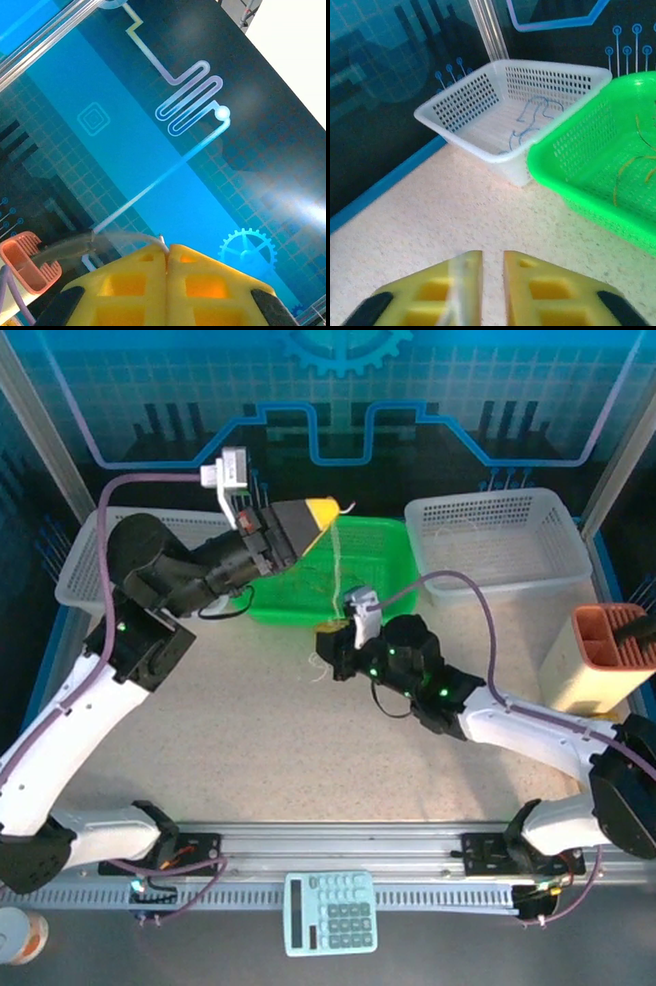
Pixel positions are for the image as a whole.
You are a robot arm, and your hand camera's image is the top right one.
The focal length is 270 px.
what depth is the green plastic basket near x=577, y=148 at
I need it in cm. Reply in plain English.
The green plastic basket near x=577, y=148 sits 40.4 centimeters from the camera.
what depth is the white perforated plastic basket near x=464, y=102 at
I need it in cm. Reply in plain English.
The white perforated plastic basket near x=464, y=102 sits 65.5 centimeters from the camera.
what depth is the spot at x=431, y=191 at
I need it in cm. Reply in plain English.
The spot at x=431, y=191 sits 53.2 centimeters from the camera.
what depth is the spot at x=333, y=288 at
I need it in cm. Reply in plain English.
The spot at x=333, y=288 sits 42.6 centimeters from the camera.
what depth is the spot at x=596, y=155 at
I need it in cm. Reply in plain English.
The spot at x=596, y=155 sits 42.8 centimeters from the camera.
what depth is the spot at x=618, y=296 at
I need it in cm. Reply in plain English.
The spot at x=618, y=296 sits 6.2 centimeters from the camera.
